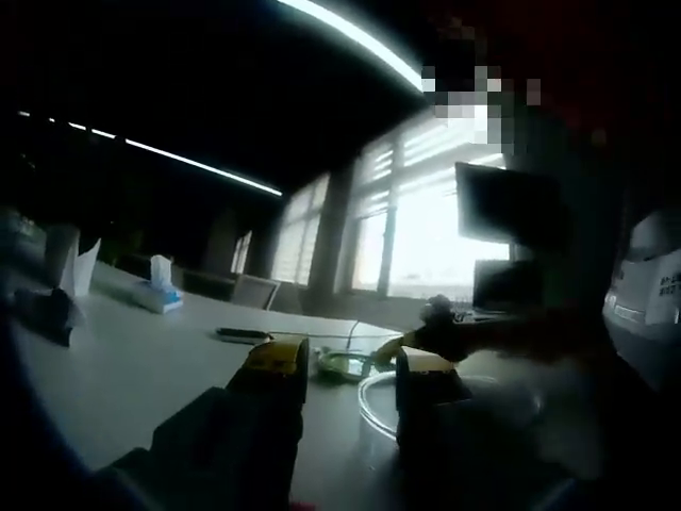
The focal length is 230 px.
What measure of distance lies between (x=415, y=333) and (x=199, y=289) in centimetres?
329.8

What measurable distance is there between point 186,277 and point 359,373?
3.168 meters

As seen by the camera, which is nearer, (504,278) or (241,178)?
(504,278)

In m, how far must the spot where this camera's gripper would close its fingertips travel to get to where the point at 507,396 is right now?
0.332

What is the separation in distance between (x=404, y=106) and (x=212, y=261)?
453.8 centimetres

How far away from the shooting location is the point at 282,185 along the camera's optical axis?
4.195 m

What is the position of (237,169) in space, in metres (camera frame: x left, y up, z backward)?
(1.954, 1.349, -3.580)

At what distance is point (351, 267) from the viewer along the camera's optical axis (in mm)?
2394

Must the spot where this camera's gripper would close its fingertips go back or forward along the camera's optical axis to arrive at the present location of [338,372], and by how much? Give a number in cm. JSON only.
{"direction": "forward", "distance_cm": 21.4}

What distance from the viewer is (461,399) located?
57mm

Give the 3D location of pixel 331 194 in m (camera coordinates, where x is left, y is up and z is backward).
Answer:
(0.208, 0.709, -3.119)

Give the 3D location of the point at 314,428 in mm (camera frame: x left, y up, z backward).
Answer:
(31, -178, -163)

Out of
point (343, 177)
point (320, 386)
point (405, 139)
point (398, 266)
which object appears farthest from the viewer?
point (343, 177)

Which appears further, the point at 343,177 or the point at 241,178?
the point at 241,178

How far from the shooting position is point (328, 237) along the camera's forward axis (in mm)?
2790

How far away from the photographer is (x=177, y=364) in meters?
0.198

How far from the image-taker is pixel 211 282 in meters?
2.918

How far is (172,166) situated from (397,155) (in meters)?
3.985

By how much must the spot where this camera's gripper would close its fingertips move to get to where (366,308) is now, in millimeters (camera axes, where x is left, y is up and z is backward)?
(-181, -507, -1803)

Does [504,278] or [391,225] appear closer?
[504,278]

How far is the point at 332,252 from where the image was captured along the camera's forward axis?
261.7 centimetres

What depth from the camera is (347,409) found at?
21.8cm

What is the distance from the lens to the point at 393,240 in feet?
6.574

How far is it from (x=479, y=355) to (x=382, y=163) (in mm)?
2218

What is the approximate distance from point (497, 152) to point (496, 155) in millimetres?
27

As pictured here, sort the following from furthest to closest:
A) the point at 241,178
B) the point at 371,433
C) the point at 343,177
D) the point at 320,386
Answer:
the point at 241,178, the point at 343,177, the point at 320,386, the point at 371,433

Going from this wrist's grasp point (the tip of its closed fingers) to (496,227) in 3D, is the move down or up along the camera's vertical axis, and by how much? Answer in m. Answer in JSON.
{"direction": "up", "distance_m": 0.124}
